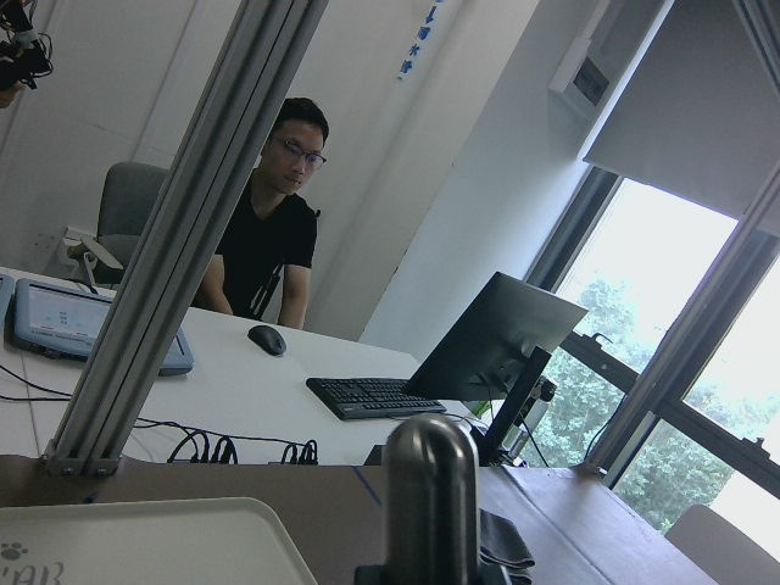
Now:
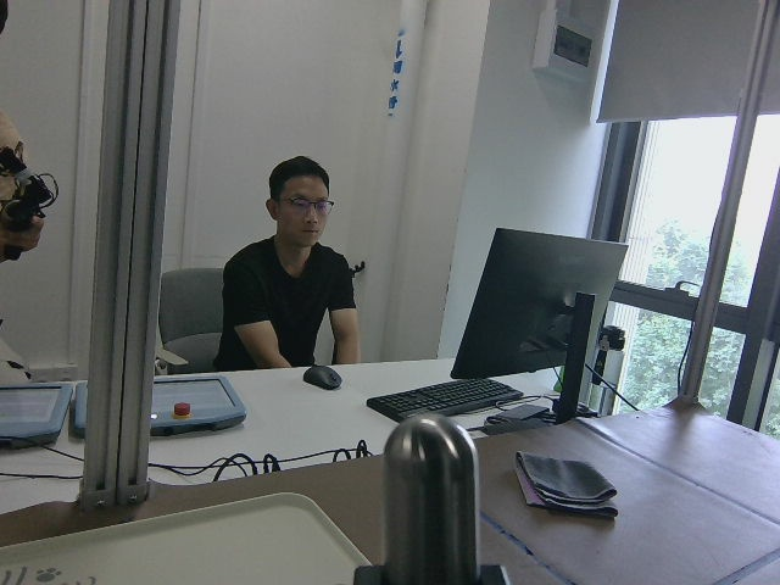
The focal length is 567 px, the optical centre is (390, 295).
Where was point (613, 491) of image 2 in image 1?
[531, 562]
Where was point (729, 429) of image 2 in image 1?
[618, 506]
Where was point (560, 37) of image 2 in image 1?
[584, 68]
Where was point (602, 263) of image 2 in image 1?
[562, 322]
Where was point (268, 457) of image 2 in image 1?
[224, 439]
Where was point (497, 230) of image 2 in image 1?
[497, 274]
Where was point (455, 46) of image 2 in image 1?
[486, 39]
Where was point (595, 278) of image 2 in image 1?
[552, 333]
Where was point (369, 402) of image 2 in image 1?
[310, 383]
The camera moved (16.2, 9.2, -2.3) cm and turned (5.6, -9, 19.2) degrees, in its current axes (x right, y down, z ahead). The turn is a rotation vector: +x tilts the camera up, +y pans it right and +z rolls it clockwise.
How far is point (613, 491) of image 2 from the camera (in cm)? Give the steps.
Match in image 1: (531, 562)
Lens distortion: small
Without the rotation = (531, 562) rotated by (-5.6, 9, -19.2) degrees = (741, 568)
Shift in x = 741 - 613 = 128 px
Pixels from centre = 741 - 390 = 351 px
Depth = (focal length * move right - pixels from centre * move ahead) / shift = (567 * 16.2 - 351 * (-2.3)) / 128 = (9185.4 - (-807.3)) / 128 = 9992.7 / 128 = 78.1 cm
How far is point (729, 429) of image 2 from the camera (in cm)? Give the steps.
Match in image 1: (618, 506)
Lens distortion: small
Without the rotation = (618, 506) rotated by (-5.6, 9, -19.2) degrees = (816, 478)
Shift in x = 816 - 729 = 87 px
Pixels from centre = 816 - 390 = 426 px
Depth = (focal length * move right - pixels from centre * move ahead) / shift = (567 * 16.2 - 426 * (-2.3)) / 87 = (9185.4 - (-979.8)) / 87 = 10165.2 / 87 = 116.8 cm
